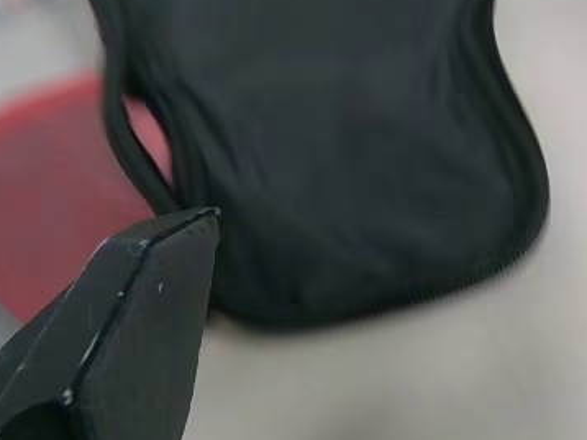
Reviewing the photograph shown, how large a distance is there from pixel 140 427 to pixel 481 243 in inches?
5.58

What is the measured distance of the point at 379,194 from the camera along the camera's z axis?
8.44 inches

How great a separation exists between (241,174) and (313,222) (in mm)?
30

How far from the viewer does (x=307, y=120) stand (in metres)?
0.232

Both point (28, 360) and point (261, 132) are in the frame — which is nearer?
point (28, 360)

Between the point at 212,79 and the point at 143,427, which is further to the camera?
the point at 212,79

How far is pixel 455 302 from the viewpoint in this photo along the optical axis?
7.56 inches

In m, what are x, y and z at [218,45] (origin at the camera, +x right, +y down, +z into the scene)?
(-0.029, -0.069, 0.257)

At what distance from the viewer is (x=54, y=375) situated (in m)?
0.064

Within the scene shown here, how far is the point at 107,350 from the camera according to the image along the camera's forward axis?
6.7 centimetres

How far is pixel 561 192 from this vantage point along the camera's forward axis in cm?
20.2

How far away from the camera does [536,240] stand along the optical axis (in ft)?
0.636

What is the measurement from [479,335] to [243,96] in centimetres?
12.0

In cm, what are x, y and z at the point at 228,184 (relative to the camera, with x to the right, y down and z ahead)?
(-2.1, -1.2, 21.7)

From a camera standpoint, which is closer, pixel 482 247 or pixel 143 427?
pixel 143 427

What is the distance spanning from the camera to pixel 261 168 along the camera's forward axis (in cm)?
22.2

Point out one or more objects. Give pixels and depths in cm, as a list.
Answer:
- black fabric (332, 89): 23.8 cm
